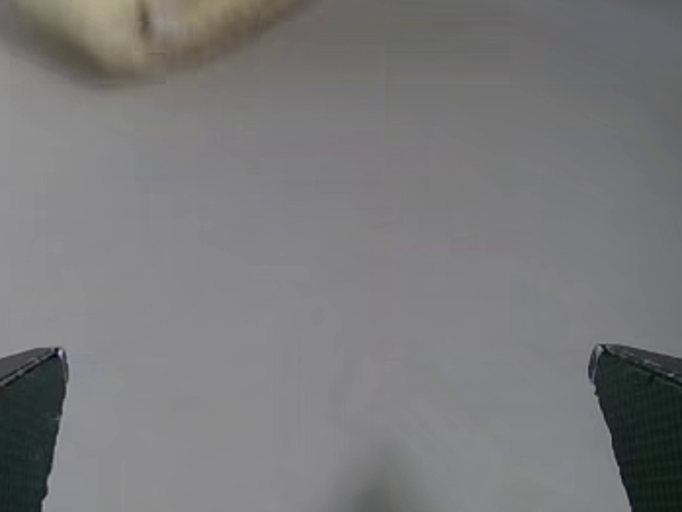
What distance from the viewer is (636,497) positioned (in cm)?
9.5

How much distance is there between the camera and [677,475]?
0.09 m

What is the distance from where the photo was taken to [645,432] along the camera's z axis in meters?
0.09

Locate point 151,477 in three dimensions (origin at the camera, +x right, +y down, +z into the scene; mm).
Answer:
(-33, 38, 128)

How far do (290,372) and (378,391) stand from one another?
0.02 metres

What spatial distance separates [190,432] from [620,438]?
74mm

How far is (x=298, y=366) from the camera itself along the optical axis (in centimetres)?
15.3

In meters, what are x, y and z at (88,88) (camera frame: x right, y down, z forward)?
(-0.082, -0.055, 0.247)

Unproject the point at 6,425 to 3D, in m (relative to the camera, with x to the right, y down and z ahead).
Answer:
(-0.036, 0.018, 0.079)

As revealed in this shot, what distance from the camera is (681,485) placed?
85mm

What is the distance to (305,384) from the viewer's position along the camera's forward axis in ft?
0.49

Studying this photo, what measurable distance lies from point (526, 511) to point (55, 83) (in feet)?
0.66

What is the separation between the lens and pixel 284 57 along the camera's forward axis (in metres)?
0.27

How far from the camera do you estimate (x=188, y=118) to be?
9.20 inches

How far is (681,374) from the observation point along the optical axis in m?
0.09
